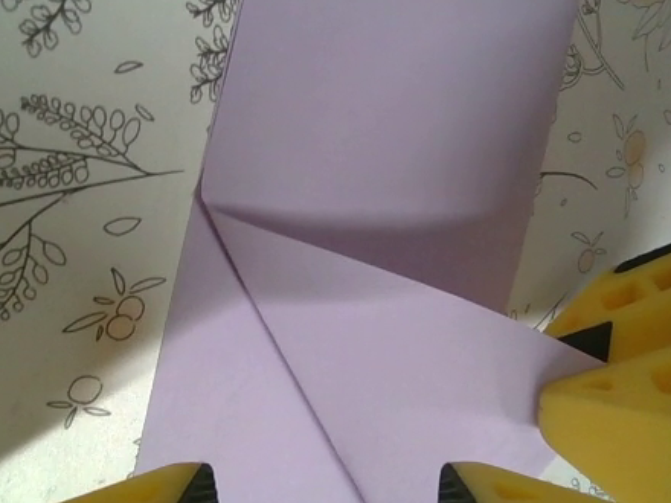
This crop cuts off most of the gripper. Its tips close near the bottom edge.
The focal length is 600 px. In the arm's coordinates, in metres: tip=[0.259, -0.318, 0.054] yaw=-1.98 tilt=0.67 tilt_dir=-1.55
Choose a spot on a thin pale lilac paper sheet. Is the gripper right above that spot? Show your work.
Thin pale lilac paper sheet: at (333, 366)
Going straight down, the gripper lands at: (218, 408)
Error right in the image ≈ 0.029 m
Error up in the image ≈ 0.004 m
Image right, in the arm's axes = (cos(yaw), sin(yaw)) = (cos(-1.98), sin(-1.98)) = (-0.398, -0.917)
Image up, in the arm's axes = (-sin(yaw), cos(yaw)) = (0.917, -0.398)
Move = error right * image right + error up * image up = 0.029 * (-0.398, -0.917) + 0.004 * (0.917, -0.398) = (-0.008, -0.028) m
New position = tip + move = (0.259, -0.318) + (-0.008, -0.028) = (0.251, -0.346) m
Distance to move = sqrt((-0.008)^2 + (-0.028)^2) = 0.029 m
Lined up (within 0.02 m)? 0.029 >= 0.02, so no
